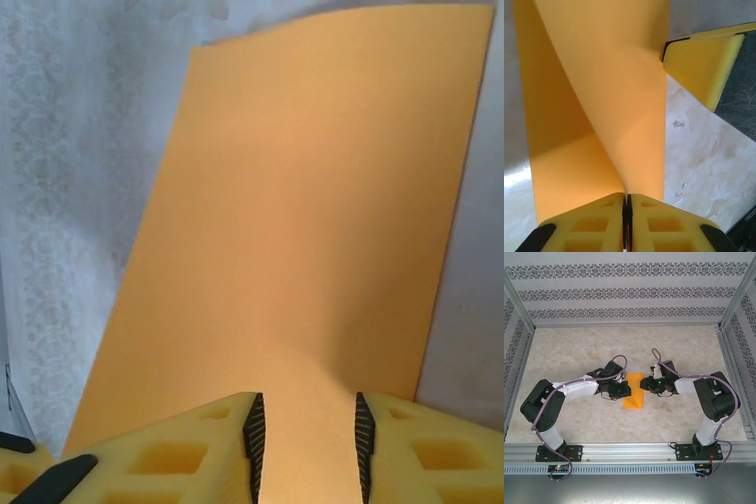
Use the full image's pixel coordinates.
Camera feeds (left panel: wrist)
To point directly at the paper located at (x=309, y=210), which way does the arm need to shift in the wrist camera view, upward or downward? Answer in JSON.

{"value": "up"}

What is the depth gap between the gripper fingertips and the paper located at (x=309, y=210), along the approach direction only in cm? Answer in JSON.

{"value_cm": 3.2}

